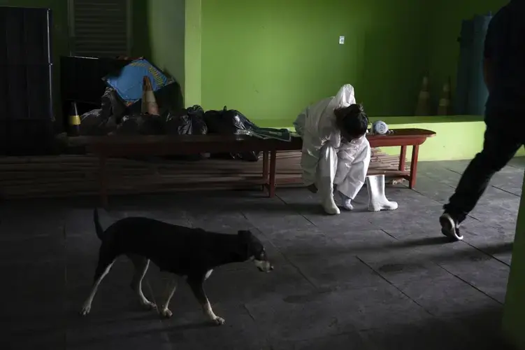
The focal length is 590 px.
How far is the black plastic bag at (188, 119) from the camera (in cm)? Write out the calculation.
Edge pixels: (164, 126), (207, 126)
Actual size ~ 40.1 cm
Apparent size = 207 - 164 = 43 px
Depth = focal length * actual size / apparent size = 590 * 40.1 / 43 = 550.2 cm
